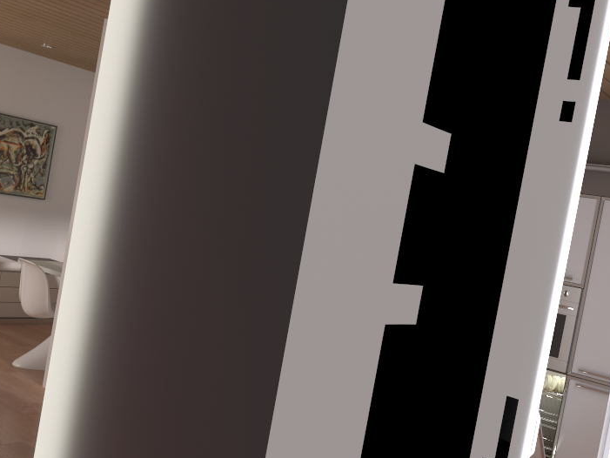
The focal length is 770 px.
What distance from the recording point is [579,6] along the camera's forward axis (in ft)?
7.53

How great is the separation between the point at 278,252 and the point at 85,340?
0.60 metres

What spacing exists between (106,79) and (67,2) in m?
3.75

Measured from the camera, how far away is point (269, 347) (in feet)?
4.77

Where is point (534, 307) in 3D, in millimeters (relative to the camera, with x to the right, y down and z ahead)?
(709, 243, 2391)

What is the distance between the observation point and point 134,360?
168 centimetres

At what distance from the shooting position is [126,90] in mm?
1778

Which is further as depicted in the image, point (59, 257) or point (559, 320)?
point (59, 257)

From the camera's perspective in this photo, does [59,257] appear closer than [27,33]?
No

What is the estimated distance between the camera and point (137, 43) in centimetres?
177

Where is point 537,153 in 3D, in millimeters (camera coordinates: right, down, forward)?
(663, -215, 2217)

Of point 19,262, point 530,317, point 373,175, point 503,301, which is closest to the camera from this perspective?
point 373,175

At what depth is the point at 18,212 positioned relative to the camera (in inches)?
317

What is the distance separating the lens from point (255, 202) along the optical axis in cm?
151

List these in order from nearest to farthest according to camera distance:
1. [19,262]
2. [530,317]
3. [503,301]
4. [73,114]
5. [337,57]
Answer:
1. [337,57]
2. [503,301]
3. [530,317]
4. [19,262]
5. [73,114]

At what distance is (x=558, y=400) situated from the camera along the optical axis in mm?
5352

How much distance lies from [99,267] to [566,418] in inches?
169

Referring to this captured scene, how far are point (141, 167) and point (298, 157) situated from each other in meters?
0.45

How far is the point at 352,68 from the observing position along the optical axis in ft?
4.80

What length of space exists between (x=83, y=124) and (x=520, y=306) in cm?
706

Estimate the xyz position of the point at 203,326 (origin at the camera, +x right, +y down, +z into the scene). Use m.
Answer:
(-0.21, 0.20, 1.56)

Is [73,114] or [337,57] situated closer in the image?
[337,57]

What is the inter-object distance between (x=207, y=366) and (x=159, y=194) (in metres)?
0.39
